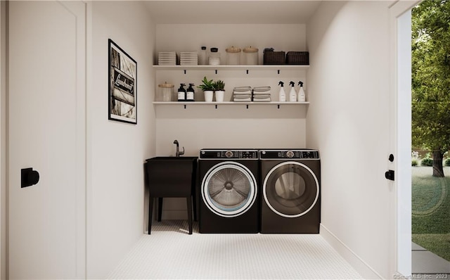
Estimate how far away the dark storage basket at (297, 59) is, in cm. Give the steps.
Edge pixels: (285, 58), (309, 58)
Actual size ≈ 30.2 cm
Apparent size = 309 - 285 = 24 px
Focal length ≈ 330 px
Depth = focal length · actual size / apparent size = 330 · 30.2 / 24 = 415.2 cm
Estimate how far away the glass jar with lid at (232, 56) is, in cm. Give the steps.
Edge pixels: (233, 46), (233, 65)
Actual size ≈ 25.1 cm
Apparent size = 65 - 46 = 19 px
Depth = focal length · actual size / apparent size = 330 · 25.1 / 19 = 435.9 cm
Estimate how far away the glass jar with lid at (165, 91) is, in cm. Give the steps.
Edge pixels: (165, 81), (165, 101)
Actual size ≈ 26.0 cm
Apparent size = 101 - 81 = 20 px
Depth = focal length · actual size / apparent size = 330 · 26.0 / 20 = 429.0 cm
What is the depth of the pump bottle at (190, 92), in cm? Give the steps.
Edge pixels: (190, 83), (190, 101)
Actual size ≈ 23.3 cm
Apparent size = 101 - 83 = 18 px
Depth = focal length · actual size / apparent size = 330 · 23.3 / 18 = 427.2 cm
